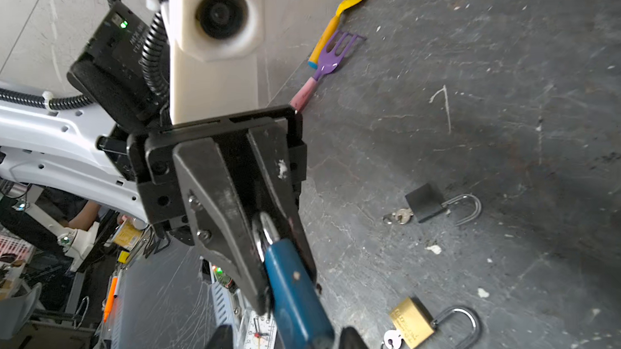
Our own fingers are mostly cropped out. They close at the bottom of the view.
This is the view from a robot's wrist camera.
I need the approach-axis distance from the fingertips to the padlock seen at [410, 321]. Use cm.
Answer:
11.3 cm.
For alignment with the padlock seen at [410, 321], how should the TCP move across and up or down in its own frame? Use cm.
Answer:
Right 11.8 cm, down 14.1 cm.
